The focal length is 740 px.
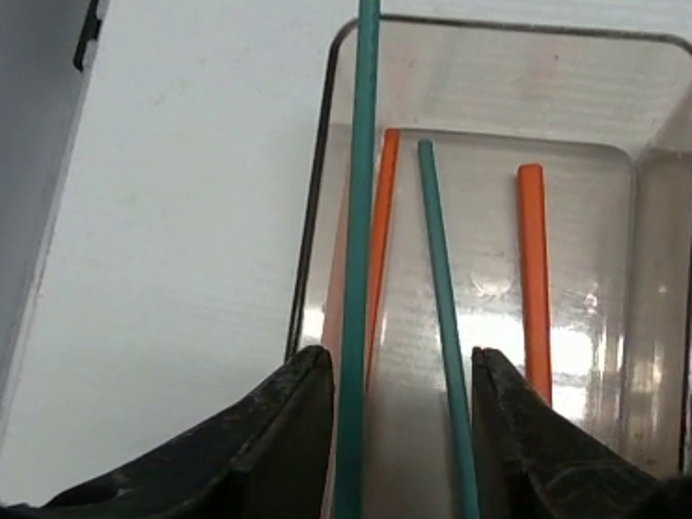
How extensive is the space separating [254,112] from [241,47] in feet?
0.071

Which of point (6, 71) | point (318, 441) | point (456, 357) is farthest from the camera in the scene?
point (6, 71)

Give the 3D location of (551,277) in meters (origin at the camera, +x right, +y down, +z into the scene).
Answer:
(0.057, 0.005, 0.197)

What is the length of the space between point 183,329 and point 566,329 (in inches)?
4.19

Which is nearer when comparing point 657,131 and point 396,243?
point 657,131

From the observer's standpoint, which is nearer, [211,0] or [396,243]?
[396,243]

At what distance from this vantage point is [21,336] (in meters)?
0.234

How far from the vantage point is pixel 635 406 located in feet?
0.611

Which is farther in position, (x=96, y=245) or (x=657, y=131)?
(x=96, y=245)

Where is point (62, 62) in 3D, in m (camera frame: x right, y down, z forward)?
(-0.098, -0.068, 0.268)

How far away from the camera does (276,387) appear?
11.9cm

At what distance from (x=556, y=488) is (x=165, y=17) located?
0.201 metres

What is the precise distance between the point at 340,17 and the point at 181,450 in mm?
163

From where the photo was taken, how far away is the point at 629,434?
0.185 meters

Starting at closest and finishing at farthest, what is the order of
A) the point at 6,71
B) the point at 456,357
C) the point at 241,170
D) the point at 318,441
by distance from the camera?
the point at 318,441
the point at 456,357
the point at 241,170
the point at 6,71

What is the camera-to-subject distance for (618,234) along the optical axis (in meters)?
0.196

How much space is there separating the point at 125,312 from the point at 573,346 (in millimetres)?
126

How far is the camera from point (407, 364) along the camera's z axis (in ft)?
0.650

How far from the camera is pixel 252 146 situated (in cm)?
22.0

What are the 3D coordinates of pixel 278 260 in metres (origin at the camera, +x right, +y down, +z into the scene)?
(-0.018, 0.000, 0.211)

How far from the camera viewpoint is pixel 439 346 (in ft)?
0.649

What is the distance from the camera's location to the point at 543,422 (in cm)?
9.7

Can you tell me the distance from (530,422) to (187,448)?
0.045 metres
